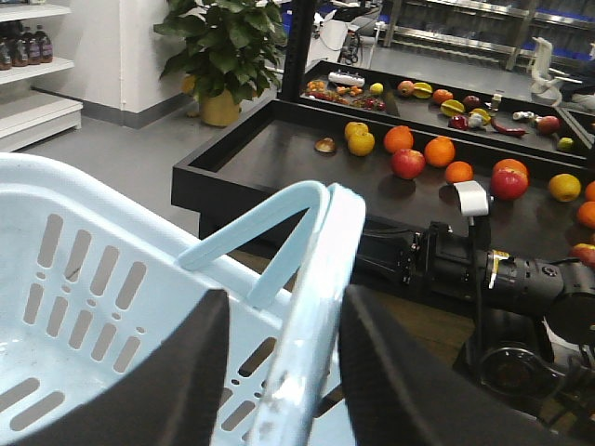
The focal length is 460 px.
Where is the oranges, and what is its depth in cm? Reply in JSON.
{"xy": [439, 151], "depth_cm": 140.7}
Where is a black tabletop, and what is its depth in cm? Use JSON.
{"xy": [280, 153], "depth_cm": 134.6}
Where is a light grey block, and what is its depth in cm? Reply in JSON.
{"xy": [473, 197], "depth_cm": 43.5}
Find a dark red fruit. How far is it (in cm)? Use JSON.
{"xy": [471, 101], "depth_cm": 203.1}
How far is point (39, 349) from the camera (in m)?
0.311
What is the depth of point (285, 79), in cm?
156.7
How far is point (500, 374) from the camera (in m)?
0.435
